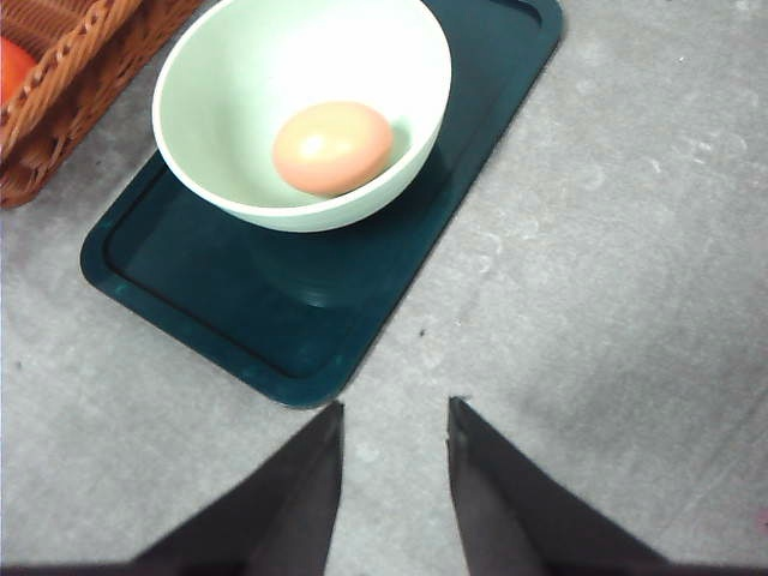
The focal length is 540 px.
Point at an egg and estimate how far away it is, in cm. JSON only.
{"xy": [331, 147], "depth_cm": 24.1}
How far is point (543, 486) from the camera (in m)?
0.085
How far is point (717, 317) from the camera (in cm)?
24.5
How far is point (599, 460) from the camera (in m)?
0.230
